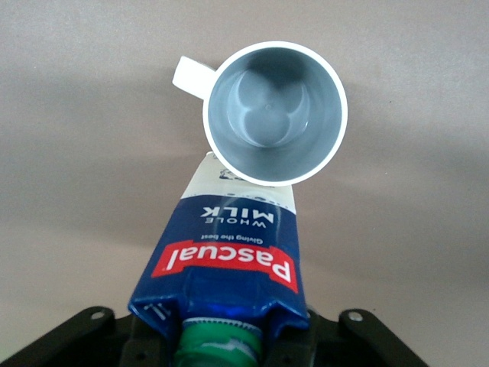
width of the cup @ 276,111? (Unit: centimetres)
About 7.8 centimeters.
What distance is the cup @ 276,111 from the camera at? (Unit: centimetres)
About 25.1 centimeters.
